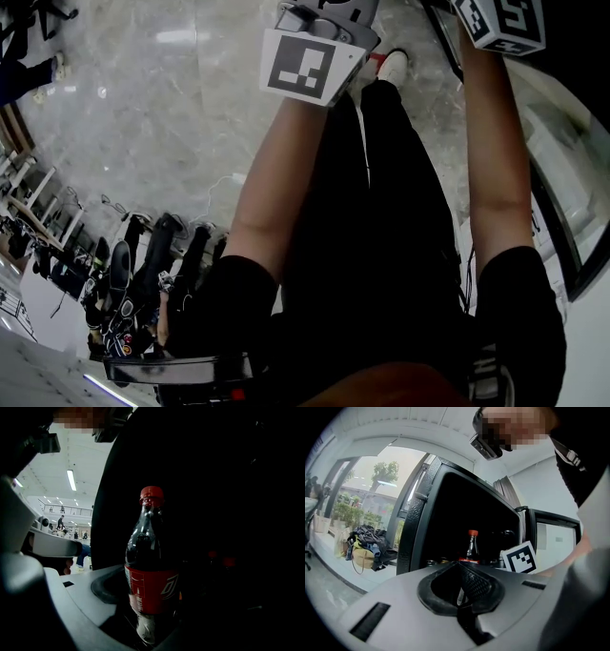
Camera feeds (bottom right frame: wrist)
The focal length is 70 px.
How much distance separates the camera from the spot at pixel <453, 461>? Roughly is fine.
1017 mm
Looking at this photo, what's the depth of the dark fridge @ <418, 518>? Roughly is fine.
93 mm
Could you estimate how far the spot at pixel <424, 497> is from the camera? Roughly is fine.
98 mm
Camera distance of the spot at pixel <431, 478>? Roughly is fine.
105 mm
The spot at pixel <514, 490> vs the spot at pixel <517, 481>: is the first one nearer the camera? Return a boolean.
true
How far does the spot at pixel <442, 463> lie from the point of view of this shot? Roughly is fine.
115 mm
